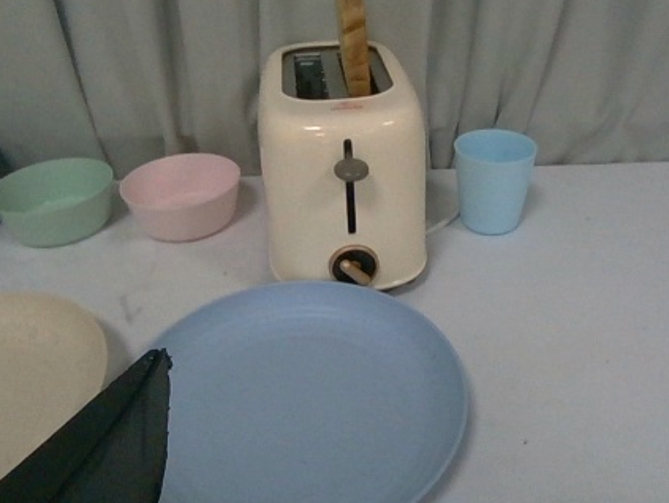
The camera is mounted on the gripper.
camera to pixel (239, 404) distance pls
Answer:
About 43.7cm.
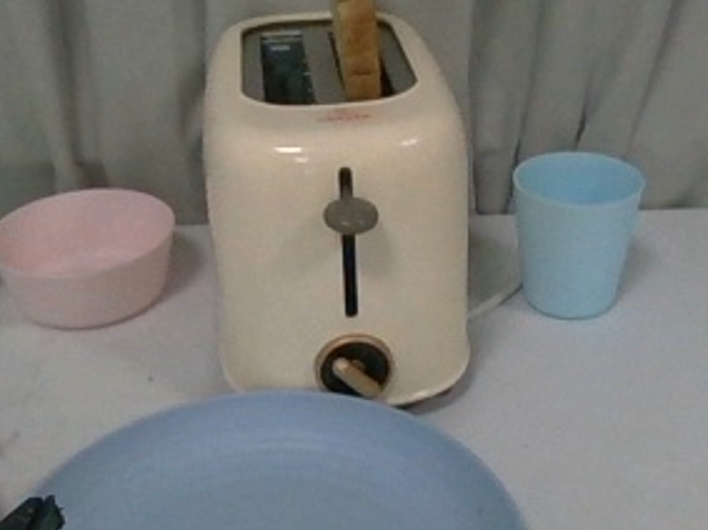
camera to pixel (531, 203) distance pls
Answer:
About 58.0cm.
